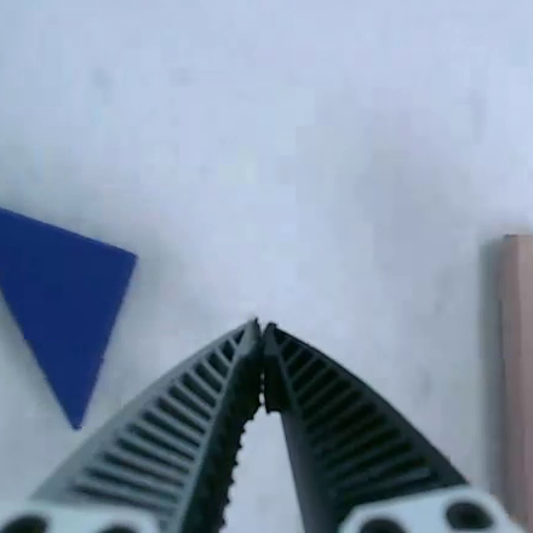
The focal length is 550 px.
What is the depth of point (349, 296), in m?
0.156
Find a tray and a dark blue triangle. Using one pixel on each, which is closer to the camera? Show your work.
Tray: at (519, 364), depth ~ 15.7 cm
Dark blue triangle: at (47, 286), depth ~ 13.6 cm
Compare the depths: 13.6 < 15.7
Answer: dark blue triangle
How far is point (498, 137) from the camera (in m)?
0.166
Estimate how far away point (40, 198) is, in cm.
14.4
